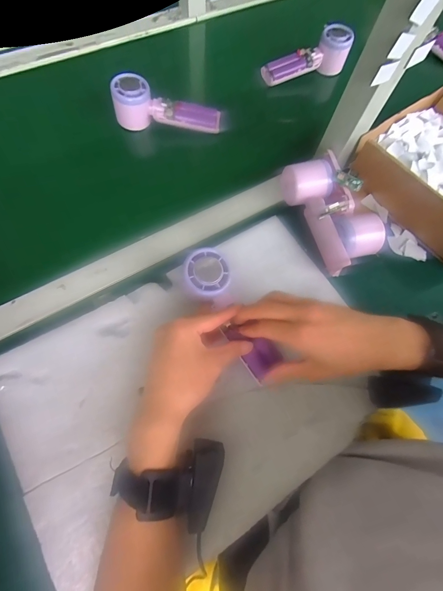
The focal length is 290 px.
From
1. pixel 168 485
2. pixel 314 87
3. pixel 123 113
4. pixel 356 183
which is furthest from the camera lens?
pixel 314 87

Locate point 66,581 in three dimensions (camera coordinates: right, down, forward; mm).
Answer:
(-138, 254, 258)

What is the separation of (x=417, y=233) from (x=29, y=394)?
0.537 m

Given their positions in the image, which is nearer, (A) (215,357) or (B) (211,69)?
(A) (215,357)

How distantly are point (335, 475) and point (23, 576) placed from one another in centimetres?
34.3

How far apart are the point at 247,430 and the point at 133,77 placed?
509mm

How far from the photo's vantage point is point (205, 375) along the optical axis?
272 millimetres

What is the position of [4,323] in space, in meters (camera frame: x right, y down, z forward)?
(-0.256, 0.033, 0.345)

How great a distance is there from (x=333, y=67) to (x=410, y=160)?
0.266 meters

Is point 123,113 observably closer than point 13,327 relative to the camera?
No

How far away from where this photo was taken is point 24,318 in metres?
0.352

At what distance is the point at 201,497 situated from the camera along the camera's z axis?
265 millimetres

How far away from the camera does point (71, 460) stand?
288 mm

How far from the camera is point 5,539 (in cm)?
30.6

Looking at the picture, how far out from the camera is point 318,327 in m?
0.264

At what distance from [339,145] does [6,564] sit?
2.064 feet

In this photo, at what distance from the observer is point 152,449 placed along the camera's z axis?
0.778 feet

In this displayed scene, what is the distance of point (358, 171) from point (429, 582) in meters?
0.451

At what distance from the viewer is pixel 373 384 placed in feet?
1.039

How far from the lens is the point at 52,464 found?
284 millimetres

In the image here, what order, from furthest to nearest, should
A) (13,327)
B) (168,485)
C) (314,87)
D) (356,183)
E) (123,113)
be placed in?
(314,87), (123,113), (356,183), (13,327), (168,485)

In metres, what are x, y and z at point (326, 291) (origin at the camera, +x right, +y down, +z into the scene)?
(0.136, -0.005, 0.376)

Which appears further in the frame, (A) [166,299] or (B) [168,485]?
(A) [166,299]
